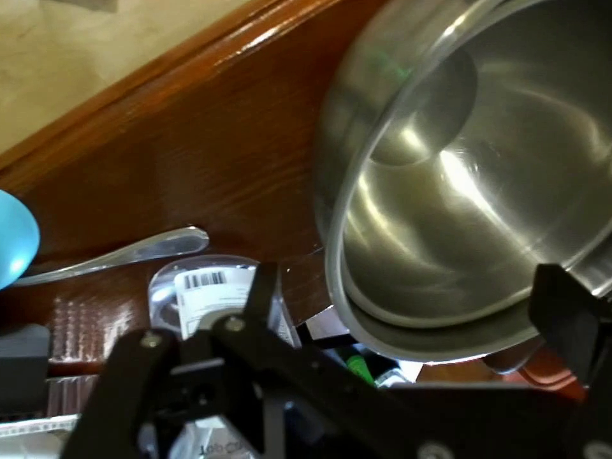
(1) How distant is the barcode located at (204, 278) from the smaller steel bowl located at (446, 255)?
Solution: Roughly 18.3 centimeters in a straight line.
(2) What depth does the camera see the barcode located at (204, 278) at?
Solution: It's about 34.0 centimeters away.
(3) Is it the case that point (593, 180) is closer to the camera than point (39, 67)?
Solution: yes
